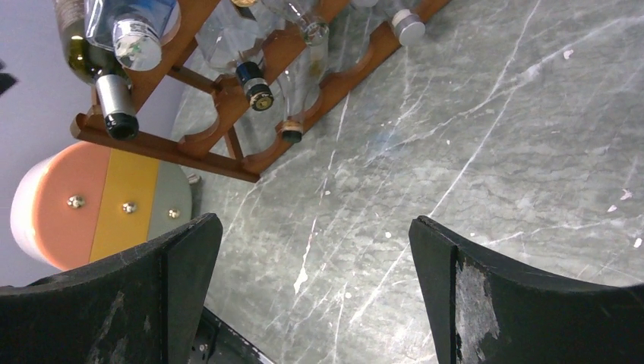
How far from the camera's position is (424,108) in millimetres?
407

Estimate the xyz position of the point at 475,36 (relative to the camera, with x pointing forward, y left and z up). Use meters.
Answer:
(0.386, -0.174, 0.170)

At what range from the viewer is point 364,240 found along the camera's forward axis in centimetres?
42.2

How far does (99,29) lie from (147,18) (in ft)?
0.131

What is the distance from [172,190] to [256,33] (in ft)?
1.163

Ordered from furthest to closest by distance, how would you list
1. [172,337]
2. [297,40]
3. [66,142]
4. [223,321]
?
[66,142], [223,321], [297,40], [172,337]

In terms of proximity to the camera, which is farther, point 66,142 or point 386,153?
point 66,142

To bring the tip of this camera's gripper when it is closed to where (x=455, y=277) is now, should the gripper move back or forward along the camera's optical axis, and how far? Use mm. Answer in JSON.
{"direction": "back", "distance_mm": 52}

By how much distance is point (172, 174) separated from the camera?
609 mm

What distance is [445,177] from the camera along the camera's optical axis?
1.232ft

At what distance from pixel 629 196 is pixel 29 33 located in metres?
0.908

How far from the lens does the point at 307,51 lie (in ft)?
1.554

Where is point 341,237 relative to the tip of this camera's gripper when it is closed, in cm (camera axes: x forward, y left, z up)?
(29.4, -2.4, -5.8)

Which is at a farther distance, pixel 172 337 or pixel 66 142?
pixel 66 142

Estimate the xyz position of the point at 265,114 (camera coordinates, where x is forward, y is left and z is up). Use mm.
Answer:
(590, 112, 119)

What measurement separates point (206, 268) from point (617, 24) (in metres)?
0.408

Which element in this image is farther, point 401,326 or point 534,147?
point 401,326

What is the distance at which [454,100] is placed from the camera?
1.269ft

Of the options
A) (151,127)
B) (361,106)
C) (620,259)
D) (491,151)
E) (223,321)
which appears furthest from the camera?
(151,127)

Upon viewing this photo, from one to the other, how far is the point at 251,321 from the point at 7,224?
517mm

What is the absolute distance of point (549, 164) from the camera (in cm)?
31.7

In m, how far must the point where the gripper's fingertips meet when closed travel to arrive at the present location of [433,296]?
0.058

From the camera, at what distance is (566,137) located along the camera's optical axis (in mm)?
313

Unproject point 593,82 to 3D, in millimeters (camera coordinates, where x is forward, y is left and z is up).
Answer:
(309, -252, 93)

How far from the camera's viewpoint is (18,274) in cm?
64.0

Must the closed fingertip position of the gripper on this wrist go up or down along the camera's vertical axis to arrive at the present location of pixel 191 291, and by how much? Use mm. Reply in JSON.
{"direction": "down", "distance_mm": 21}

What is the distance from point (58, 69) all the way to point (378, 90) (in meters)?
0.628
